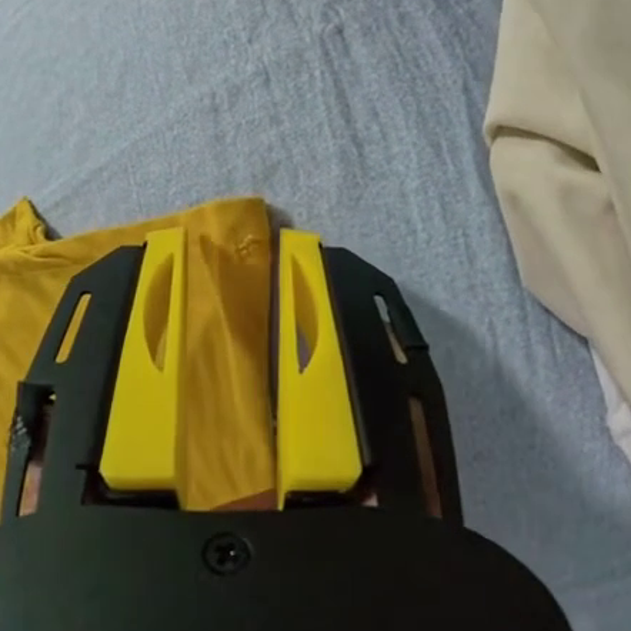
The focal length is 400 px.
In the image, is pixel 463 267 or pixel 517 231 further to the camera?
pixel 463 267

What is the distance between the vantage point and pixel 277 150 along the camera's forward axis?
21.9cm

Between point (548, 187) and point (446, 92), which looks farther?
point (446, 92)

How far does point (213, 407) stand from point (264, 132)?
0.567ft

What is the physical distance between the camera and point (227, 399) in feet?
0.786

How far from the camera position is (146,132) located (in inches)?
9.64

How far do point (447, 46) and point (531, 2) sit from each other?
0.085 meters

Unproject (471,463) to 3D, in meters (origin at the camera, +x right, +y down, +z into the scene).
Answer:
(0.090, 0.085, 0.216)

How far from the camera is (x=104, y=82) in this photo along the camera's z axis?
0.818 feet

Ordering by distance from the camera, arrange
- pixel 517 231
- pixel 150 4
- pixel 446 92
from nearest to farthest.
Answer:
pixel 517 231 < pixel 446 92 < pixel 150 4

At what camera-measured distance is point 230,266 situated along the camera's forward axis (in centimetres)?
22.3

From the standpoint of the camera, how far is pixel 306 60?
0.202 metres

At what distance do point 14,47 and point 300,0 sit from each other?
346 mm

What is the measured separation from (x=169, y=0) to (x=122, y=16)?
52 millimetres

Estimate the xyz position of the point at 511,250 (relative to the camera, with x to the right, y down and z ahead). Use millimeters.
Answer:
(101, -30, 191)

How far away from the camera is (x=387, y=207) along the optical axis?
207 millimetres

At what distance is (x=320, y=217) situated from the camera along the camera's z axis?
219 mm

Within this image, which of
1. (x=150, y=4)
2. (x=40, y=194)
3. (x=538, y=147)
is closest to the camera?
(x=538, y=147)

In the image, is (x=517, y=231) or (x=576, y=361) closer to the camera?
(x=517, y=231)

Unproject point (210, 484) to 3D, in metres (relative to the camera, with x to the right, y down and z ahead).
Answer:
(-0.066, 0.116, 0.253)

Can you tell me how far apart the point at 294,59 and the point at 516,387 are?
0.731 ft

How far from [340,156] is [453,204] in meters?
0.067

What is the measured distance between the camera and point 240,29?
0.210 meters
